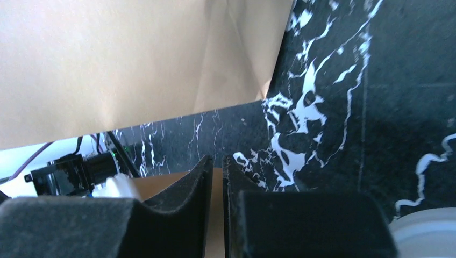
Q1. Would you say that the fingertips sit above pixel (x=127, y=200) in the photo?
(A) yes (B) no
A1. A

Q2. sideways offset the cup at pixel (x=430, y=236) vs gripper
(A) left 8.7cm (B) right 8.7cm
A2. B

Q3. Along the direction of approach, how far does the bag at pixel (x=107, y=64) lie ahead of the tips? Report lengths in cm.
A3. 1.9cm.

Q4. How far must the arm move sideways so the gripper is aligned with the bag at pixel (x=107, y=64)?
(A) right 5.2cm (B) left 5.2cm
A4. B

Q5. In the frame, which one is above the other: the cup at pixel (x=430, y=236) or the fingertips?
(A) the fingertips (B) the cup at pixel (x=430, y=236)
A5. A

